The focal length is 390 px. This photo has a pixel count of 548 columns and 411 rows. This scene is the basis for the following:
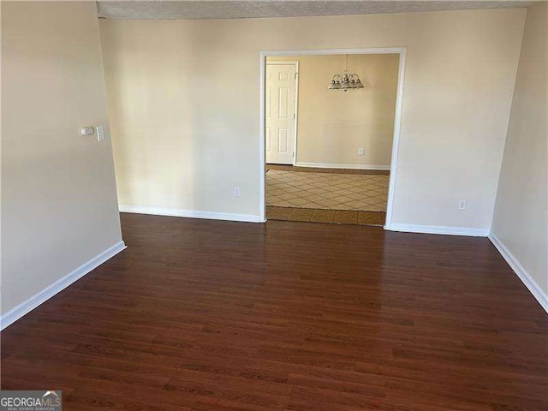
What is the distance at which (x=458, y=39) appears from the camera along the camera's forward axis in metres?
3.71

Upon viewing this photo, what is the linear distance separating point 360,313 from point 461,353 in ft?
2.20

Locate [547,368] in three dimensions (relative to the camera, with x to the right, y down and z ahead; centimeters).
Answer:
(155, 93, 220)

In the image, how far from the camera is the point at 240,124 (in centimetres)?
437

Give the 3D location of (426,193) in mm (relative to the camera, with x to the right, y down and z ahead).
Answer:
(1650, -134, 4184)

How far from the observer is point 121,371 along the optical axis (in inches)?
85.0

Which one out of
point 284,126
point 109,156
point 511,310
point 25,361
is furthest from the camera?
point 284,126

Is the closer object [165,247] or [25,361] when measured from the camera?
[25,361]

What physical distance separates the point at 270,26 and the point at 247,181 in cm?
167

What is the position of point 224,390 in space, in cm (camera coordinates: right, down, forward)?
(-26, 97, 203)

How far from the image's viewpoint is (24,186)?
8.52 ft

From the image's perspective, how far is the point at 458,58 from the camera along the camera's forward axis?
3762mm

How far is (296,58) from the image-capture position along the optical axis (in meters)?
7.31

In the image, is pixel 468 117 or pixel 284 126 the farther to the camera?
pixel 284 126

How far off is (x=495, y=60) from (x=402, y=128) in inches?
40.6

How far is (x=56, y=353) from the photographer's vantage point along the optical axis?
230cm

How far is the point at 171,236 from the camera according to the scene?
416 cm

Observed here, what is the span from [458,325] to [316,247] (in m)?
1.57

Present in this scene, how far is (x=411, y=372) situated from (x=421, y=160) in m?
2.53

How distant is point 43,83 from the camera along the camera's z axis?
269 centimetres

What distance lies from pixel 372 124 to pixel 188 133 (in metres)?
4.03

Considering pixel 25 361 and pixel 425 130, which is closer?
pixel 25 361

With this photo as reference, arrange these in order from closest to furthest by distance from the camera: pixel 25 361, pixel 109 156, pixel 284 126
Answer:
pixel 25 361
pixel 109 156
pixel 284 126
